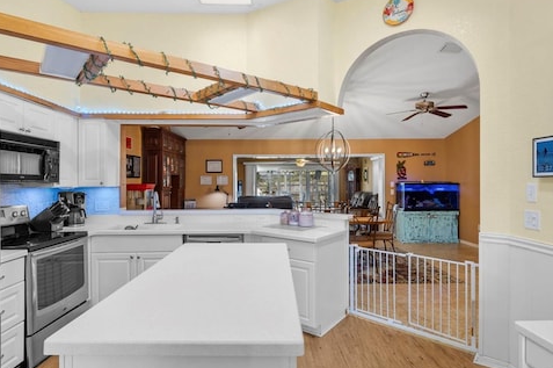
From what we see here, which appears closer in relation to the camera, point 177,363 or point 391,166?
point 177,363

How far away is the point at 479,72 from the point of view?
8.16 feet

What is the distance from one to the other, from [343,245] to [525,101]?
1.88m

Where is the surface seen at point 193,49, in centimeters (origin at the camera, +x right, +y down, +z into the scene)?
(-86, -138, 347)

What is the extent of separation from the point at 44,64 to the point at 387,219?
19.6 ft

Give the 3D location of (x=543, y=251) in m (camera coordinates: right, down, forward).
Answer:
(1.66, 0.42, 2.07)

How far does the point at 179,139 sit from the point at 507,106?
673 centimetres

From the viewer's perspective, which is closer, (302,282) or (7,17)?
(7,17)

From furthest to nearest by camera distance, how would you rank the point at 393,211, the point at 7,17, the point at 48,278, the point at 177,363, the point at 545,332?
the point at 393,211 > the point at 48,278 > the point at 7,17 > the point at 545,332 > the point at 177,363

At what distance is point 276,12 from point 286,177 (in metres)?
8.68

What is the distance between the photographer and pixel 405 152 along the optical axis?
853 centimetres

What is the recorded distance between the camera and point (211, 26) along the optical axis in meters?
3.49

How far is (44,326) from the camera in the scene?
2.48 m

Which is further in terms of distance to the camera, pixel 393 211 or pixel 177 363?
pixel 393 211

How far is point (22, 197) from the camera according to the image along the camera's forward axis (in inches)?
119

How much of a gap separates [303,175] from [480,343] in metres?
9.62

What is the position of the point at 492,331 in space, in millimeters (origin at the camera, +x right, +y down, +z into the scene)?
(1546, 1057, 2362)

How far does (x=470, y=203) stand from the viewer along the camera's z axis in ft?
24.5

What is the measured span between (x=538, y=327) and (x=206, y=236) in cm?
267

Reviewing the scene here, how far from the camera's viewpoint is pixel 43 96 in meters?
3.08

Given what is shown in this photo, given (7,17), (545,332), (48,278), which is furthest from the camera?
(48,278)

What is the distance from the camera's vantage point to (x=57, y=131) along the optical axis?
320 cm

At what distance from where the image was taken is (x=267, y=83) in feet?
7.95
